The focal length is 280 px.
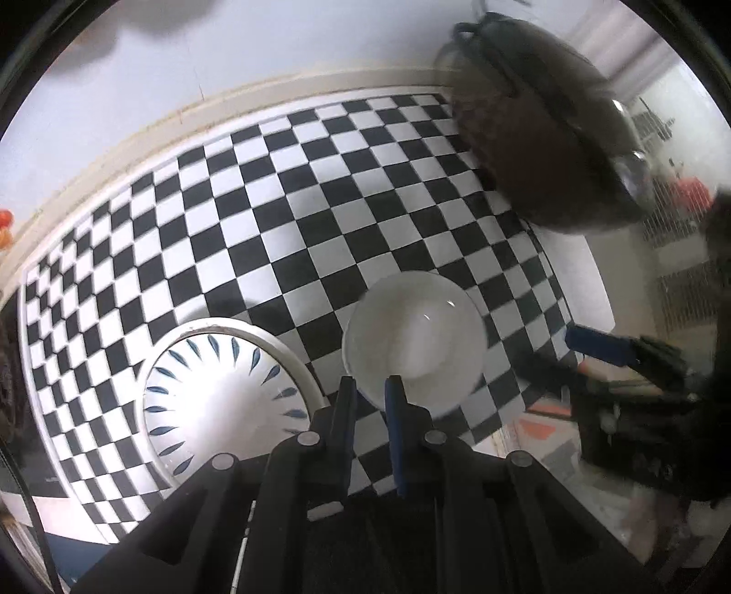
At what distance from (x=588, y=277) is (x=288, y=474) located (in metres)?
0.534

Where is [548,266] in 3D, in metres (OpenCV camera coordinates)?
(0.281, -0.068, 0.364)

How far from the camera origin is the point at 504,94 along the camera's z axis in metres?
0.219

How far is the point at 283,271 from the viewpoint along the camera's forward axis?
0.299m

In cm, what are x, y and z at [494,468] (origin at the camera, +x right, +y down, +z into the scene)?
(3.6, 4.5, 6.5)

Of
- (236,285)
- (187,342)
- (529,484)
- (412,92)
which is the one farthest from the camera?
(412,92)

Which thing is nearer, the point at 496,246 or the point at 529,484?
the point at 529,484

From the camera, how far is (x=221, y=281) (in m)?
0.285

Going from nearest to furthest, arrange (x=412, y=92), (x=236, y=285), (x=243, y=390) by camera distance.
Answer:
1. (x=243, y=390)
2. (x=236, y=285)
3. (x=412, y=92)

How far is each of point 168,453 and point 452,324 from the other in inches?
12.34

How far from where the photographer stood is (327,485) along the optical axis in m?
0.064

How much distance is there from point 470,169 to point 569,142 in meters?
0.190

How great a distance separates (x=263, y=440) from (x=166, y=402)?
11.2 centimetres

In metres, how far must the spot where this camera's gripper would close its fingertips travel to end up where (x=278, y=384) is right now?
0.145

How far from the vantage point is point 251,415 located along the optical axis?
0.247 m

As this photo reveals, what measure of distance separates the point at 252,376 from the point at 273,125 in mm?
346

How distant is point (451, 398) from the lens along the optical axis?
0.701ft

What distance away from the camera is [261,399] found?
0.248m

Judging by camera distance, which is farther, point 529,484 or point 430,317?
point 430,317

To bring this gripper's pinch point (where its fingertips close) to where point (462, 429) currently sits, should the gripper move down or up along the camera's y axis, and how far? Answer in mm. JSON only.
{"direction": "down", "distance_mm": 108}

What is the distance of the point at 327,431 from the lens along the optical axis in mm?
86

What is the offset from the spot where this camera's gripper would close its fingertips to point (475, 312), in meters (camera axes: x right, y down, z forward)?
(0.090, -0.033, 0.090)

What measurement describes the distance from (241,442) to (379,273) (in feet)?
0.785

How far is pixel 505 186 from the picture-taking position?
0.332 m

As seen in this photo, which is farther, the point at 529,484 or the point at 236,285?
the point at 236,285

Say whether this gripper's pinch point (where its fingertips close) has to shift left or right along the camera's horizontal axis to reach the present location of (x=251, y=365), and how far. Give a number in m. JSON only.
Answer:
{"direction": "left", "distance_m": 0.110}

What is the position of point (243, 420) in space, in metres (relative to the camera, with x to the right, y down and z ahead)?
(-0.125, 0.110, 0.246)
